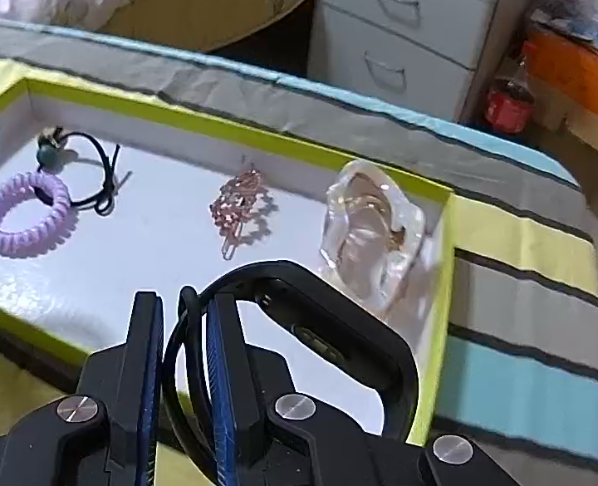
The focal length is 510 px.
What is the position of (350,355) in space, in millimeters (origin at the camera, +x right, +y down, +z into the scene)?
(14, 29, 131)

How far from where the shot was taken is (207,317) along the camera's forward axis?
0.381ft

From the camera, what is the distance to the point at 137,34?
76.0 cm

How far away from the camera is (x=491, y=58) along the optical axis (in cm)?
96.2

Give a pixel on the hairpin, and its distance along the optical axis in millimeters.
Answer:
(241, 208), 275 millimeters

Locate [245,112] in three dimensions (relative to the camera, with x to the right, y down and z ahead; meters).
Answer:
(-0.035, -0.088, 0.339)

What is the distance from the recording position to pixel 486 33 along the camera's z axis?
84.5 centimetres

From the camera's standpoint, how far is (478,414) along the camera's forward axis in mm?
222

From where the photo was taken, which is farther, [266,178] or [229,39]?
[229,39]

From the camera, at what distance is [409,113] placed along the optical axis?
0.366 meters

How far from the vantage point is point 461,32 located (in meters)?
0.868

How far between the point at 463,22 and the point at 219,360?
92.0 cm

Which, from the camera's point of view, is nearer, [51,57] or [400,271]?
[400,271]

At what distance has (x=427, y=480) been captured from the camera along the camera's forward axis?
73mm

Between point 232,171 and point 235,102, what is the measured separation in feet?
0.247

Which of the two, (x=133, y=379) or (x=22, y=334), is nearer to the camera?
(x=133, y=379)

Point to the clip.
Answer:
[374, 233]

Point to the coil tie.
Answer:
[25, 217]

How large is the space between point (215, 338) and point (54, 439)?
42mm

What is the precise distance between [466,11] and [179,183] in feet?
2.523

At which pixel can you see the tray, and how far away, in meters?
[442,287], 0.232 meters
